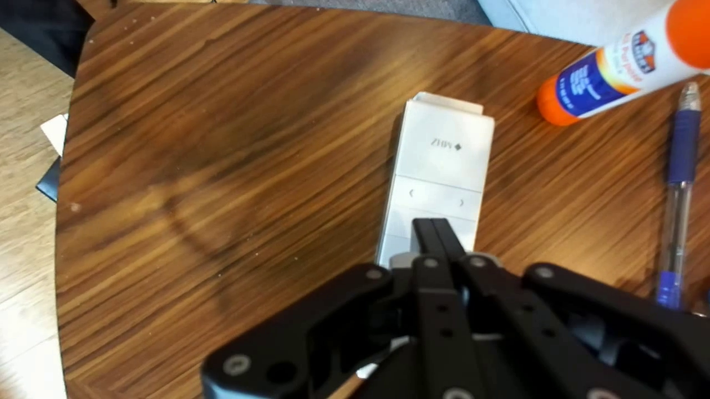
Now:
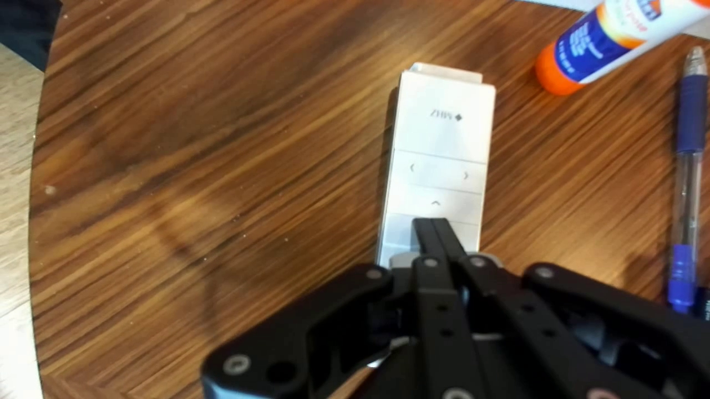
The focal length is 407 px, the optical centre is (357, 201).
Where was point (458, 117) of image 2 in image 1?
[457, 147]
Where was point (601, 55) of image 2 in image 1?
[599, 97]
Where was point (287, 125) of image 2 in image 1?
[299, 149]
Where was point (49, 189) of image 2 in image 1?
[74, 207]
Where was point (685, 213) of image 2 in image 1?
[673, 241]
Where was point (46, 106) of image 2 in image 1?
[72, 127]
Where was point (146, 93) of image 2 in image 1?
[167, 116]
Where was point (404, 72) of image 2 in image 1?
[408, 101]
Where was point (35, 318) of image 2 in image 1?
[61, 327]
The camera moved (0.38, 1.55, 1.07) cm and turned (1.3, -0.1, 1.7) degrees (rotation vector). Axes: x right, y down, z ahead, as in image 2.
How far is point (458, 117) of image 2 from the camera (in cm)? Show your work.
In image 1: (457, 147)
Lens distortion: small
With the camera's turn undone = (457, 147) rotated by (-1.3, 0.1, -1.7) degrees = (456, 153)
Shift in y = 153 − 117 = 36 px
Pixels from centre = 153 − 201 = -48 px
Depth = (focal length × move down − pixels from centre × move ahead) ÷ shift = (407 × 1.55 − (-48) × 1.07) ÷ 36 = (630.85 − (-51.36)) ÷ 36 = 682.21 ÷ 36 = 19.0 cm
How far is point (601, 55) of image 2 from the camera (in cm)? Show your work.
In image 1: (599, 97)
Lens distortion: small
With the camera's turn undone = (599, 97) rotated by (-1.3, 0.1, -1.7) degrees = (596, 100)
Shift in y = 100 − 55 = 45 px
Pixels from centre = 100 − 201 = -101 px
Depth = (focal length × move down − pixels from centre × move ahead) ÷ shift = (407 × 1.55 − (-101) × 1.07) ÷ 45 = (630.85 − (-108.07)) ÷ 45 = 738.92 ÷ 45 = 16.4 cm
